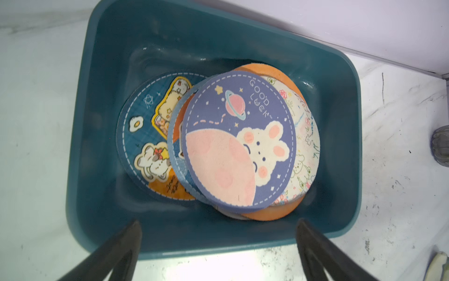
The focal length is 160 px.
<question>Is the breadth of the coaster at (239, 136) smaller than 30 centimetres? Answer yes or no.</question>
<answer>Yes.</answer>
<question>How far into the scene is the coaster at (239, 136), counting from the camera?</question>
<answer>Around 8.3 inches.</answer>
